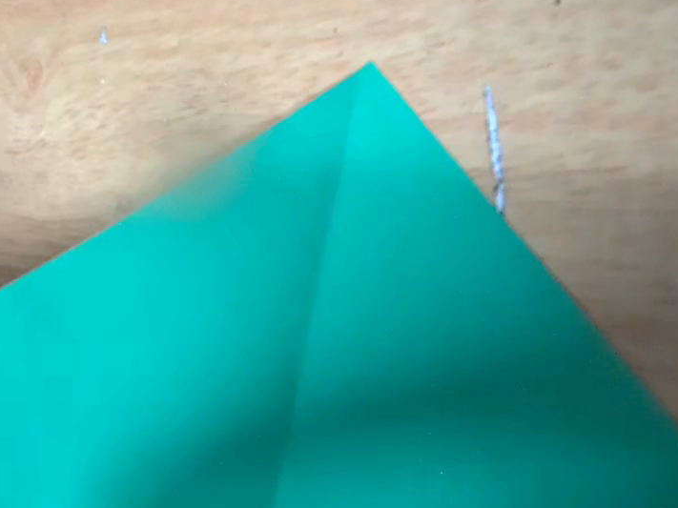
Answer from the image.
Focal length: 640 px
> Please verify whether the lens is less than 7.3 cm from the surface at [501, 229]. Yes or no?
no
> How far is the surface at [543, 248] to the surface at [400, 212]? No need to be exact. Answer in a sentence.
The distance is about 2 cm.
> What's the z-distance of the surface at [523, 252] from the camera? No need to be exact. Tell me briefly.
Roughly 11 cm.
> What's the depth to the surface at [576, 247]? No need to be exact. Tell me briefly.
Somewhere near 11 cm.
